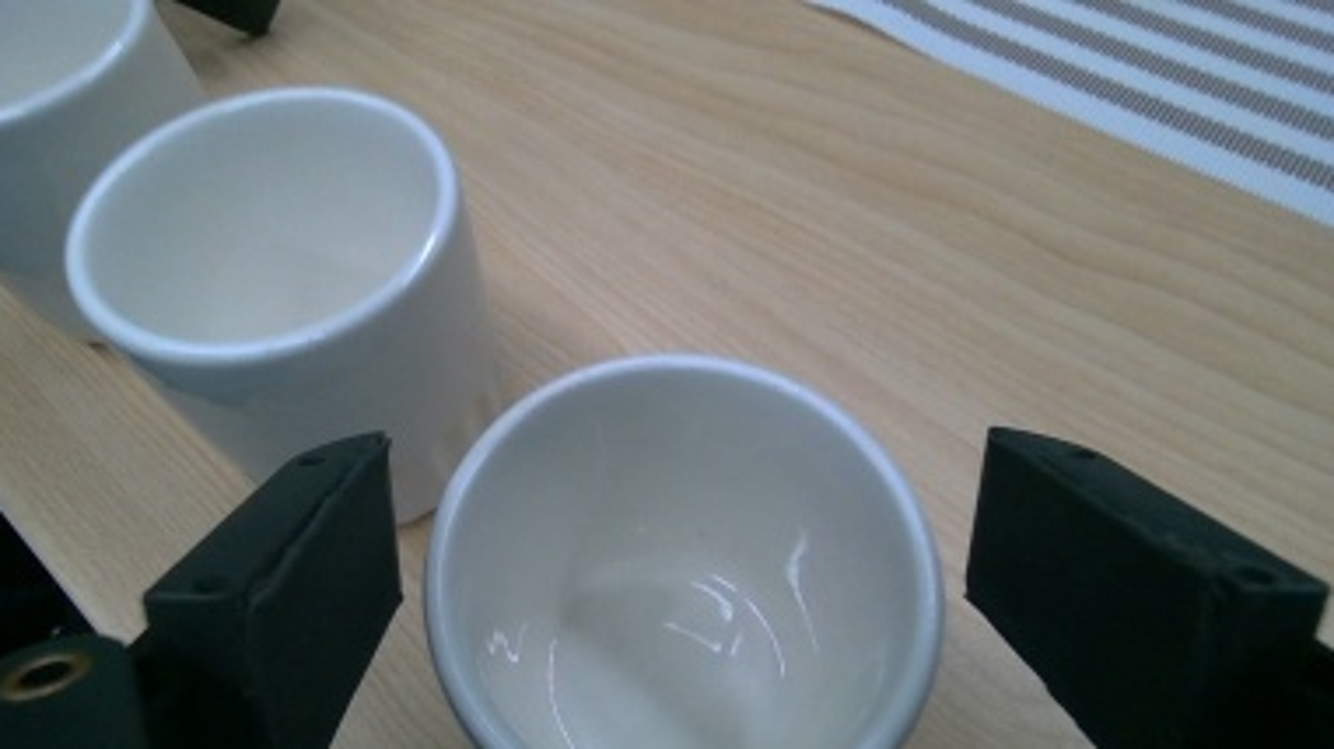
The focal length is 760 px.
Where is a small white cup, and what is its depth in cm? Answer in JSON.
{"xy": [278, 271], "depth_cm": 15.8}
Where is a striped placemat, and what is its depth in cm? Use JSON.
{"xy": [1216, 78], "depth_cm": 24.3}
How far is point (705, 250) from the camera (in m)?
0.210
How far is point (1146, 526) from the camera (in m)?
0.071
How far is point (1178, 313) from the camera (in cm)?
19.6
